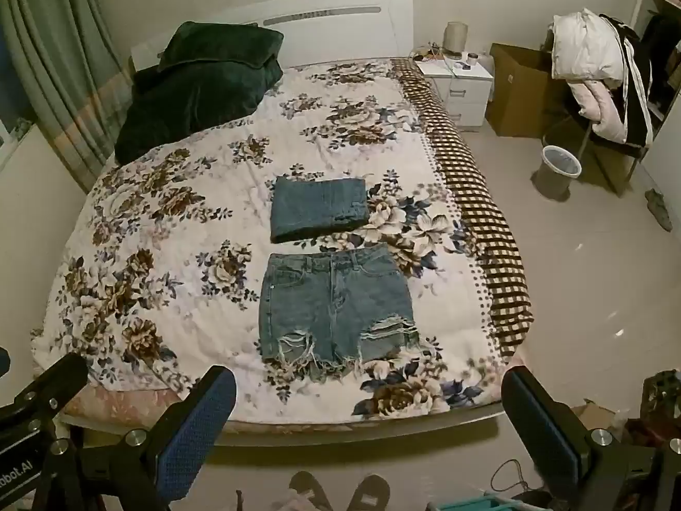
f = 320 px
The true width of the shorts at pixel <329, 309> is 41.2 centimetres.
